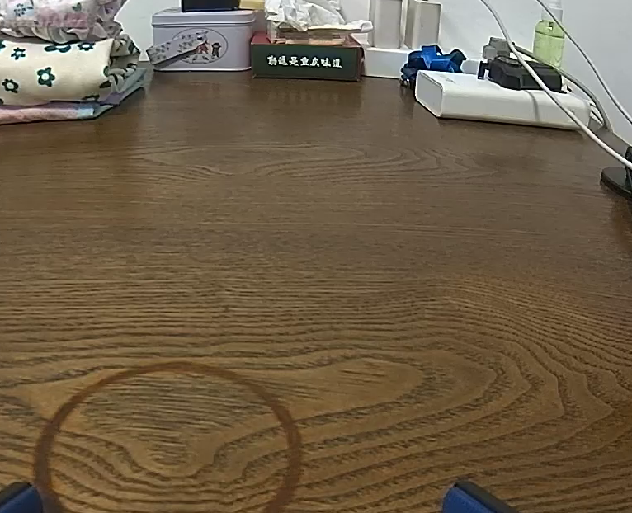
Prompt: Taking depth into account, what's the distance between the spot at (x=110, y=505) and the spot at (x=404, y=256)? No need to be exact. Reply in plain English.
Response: About 7 in apart.

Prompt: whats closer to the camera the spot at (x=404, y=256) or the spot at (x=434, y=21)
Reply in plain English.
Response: The spot at (x=404, y=256), by the look of it.

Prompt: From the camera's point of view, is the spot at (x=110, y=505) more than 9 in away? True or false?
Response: false

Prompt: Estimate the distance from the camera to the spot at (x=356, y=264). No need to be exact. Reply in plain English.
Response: Approximately 11 in.

